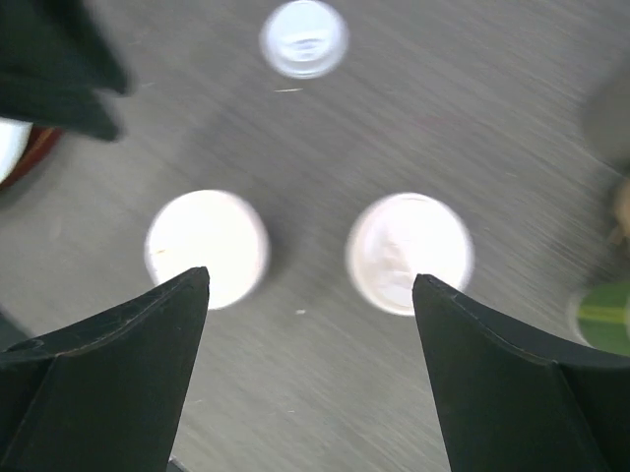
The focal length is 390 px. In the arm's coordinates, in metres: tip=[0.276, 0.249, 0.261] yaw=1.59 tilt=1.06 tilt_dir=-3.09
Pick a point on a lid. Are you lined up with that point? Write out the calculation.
Lid: pixel (408, 235)
Going straight down, the gripper lands at: (325, 297)
Error right in the picture ≈ 0.062 m
Error up in the picture ≈ 0.042 m
Picture right, in the arm's axes = (cos(yaw), sin(yaw)) = (cos(1.59), sin(1.59)) = (-0.019, 1.000)
Picture up, in the arm's axes = (-sin(yaw), cos(yaw)) = (-1.000, -0.019)
Move = error right · picture right + error up · picture up = 0.062 · (-0.019, 1.000) + 0.042 · (-1.000, -0.019) = (-0.043, 0.061) m
New position = tip + move = (0.276, 0.249) + (-0.043, 0.061) = (0.233, 0.310) m
Length of the move = √((-0.043)² + 0.061²) = 0.075 m
Lined up (within 0.02 m)? 0.075 ≥ 0.02, so no
